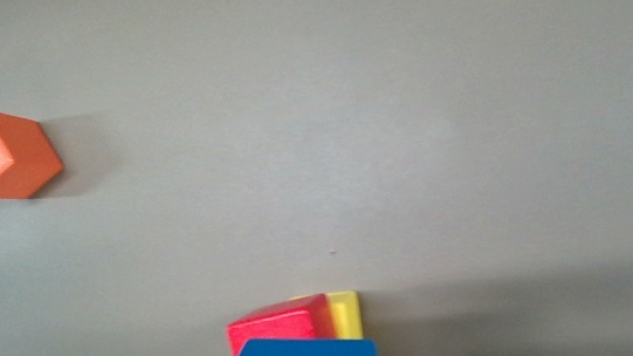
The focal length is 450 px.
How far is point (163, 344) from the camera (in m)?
0.372
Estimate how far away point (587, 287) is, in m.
0.302
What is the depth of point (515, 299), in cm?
31.2
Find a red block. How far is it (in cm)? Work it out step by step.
Position in the image: (302, 317)
Endpoints: (227, 336), (330, 315)
Span in pixels = √((330 − 227)² + (336 − 315)²) = 105 px
Actual span ≈ 6.1 cm
Distance = focal length × actual span / span in pixels = 450 × 6.1 / 105 = 26.1 cm
